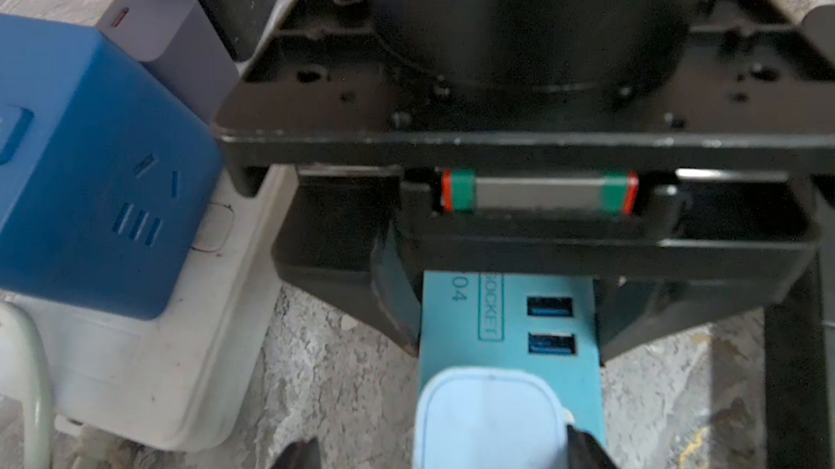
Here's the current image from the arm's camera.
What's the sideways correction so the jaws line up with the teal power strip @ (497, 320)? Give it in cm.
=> 1.5 cm to the right
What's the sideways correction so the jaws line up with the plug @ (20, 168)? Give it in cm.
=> 9.0 cm to the left
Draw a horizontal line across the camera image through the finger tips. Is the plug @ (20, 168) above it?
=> yes
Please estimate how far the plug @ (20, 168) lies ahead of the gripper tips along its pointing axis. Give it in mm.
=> 33 mm
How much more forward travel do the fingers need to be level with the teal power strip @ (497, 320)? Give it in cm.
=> 3.7 cm
